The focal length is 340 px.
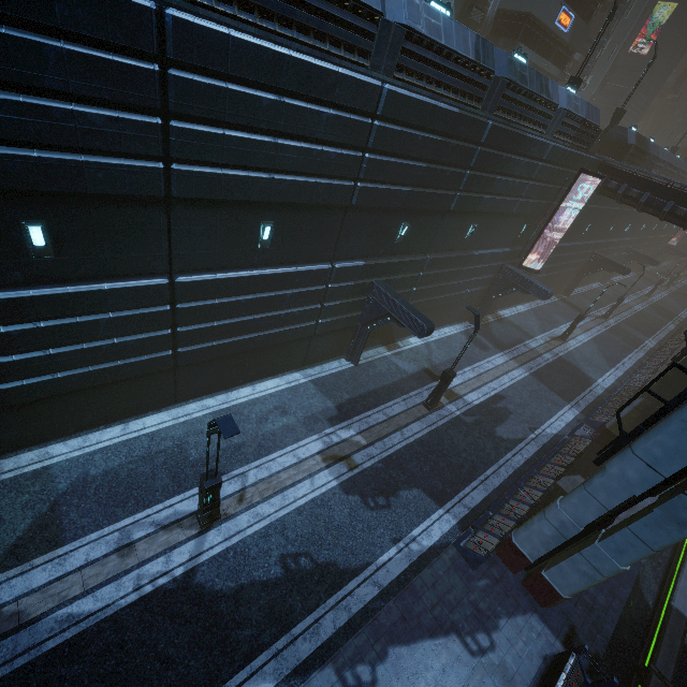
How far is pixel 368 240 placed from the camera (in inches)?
562

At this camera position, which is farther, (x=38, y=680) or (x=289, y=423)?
(x=289, y=423)

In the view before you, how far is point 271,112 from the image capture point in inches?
346

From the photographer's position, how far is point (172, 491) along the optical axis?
1128 centimetres

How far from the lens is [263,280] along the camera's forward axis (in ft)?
39.7

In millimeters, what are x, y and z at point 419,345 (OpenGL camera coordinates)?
(4802, -102, -21797)

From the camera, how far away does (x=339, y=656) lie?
9.24 m

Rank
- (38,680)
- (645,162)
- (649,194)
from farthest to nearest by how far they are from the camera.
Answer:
(645,162) > (649,194) > (38,680)

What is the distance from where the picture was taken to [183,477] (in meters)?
11.7

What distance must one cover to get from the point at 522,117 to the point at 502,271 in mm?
9712

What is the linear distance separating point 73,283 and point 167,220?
287cm

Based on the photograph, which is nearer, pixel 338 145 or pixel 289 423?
pixel 338 145

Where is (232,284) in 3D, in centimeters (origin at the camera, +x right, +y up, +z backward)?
(-370, 195, -1145)

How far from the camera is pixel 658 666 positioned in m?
11.5

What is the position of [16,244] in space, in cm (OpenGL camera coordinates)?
(-729, 221, -766)

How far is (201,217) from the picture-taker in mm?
9648

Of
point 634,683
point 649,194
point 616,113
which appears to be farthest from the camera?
point 616,113

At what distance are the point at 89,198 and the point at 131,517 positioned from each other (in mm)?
8998

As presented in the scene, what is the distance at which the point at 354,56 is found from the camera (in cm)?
956

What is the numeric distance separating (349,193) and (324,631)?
44.0ft

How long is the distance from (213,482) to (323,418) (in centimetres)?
651

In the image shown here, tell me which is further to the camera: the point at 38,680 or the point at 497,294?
the point at 497,294

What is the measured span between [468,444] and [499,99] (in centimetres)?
1489
